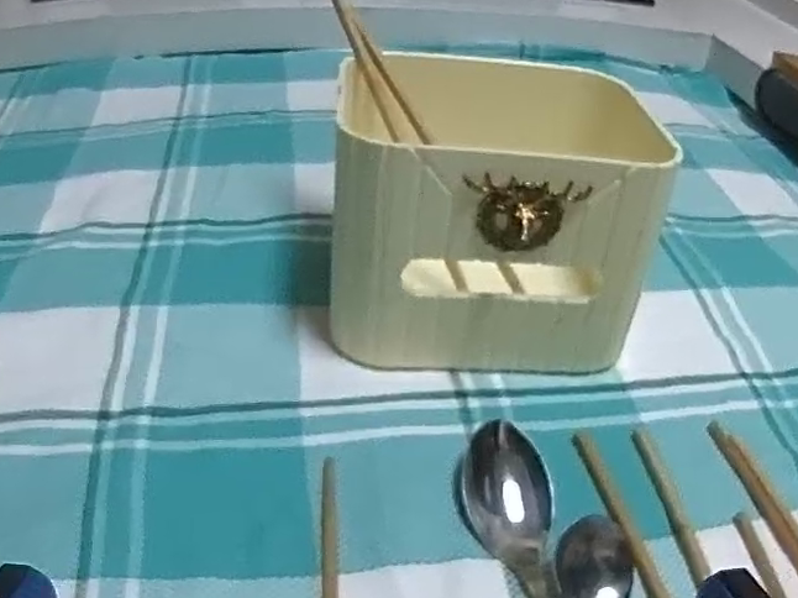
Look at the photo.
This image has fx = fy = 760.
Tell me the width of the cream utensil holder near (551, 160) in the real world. about 6.0 inches
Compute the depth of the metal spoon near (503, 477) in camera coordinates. about 12.1 inches
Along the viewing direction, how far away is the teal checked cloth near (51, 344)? about 15.1 inches
